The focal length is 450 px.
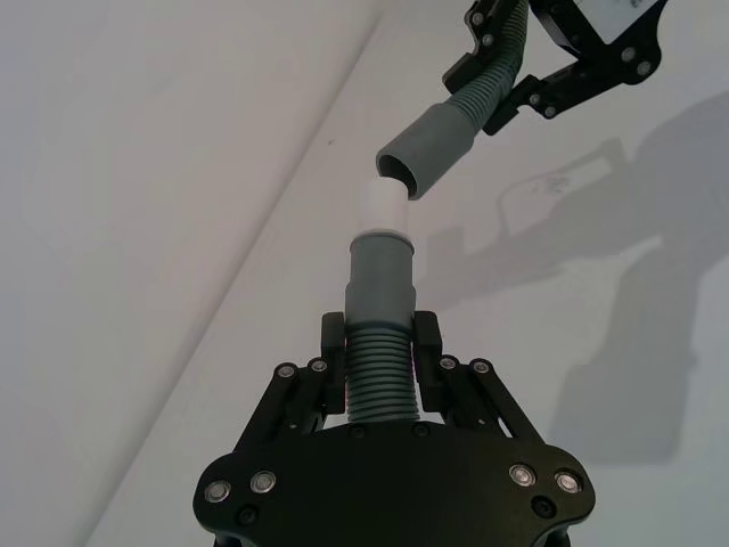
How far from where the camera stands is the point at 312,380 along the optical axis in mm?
146

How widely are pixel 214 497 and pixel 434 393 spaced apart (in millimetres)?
76

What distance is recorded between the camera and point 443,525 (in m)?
0.09

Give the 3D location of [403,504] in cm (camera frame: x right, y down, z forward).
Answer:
(0.9, 4.8, 9.4)

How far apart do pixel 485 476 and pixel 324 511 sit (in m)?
0.04

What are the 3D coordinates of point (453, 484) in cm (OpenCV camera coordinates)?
(2.0, 4.6, 9.9)

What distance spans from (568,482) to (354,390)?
73 millimetres

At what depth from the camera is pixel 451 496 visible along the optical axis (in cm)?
9.7

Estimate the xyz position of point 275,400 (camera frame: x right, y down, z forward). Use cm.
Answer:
(-2.7, 3.8, 13.7)

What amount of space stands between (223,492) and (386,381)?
6.8 cm

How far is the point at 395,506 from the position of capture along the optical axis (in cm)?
9.3

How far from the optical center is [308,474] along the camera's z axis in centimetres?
10.1

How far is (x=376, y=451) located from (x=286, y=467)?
0.83 inches

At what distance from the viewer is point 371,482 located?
0.10 metres

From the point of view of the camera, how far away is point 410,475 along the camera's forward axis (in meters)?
0.10

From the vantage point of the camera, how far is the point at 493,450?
0.354 feet

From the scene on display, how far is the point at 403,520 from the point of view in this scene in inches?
3.58
